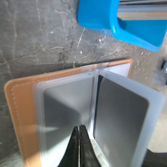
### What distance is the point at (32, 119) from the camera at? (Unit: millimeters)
69

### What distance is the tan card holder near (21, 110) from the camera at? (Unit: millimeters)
62

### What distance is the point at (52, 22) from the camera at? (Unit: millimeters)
64

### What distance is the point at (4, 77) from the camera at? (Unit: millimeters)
57

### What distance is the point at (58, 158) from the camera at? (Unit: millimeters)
102

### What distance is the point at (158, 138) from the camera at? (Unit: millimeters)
615

